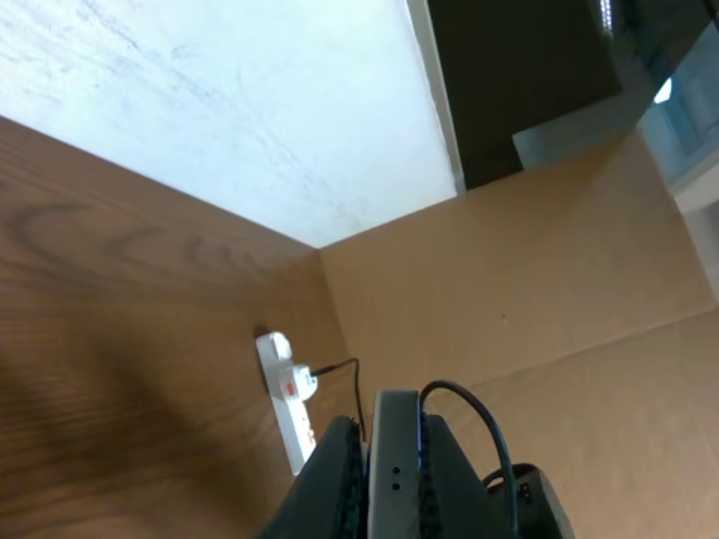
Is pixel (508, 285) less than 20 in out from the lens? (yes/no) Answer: No.
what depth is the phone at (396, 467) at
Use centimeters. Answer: 8.0 cm.
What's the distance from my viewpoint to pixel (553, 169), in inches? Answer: 40.5 in.
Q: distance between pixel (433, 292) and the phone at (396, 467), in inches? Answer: 39.8 in.
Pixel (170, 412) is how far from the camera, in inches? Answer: 19.8 in.
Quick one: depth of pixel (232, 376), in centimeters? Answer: 63.7 cm.
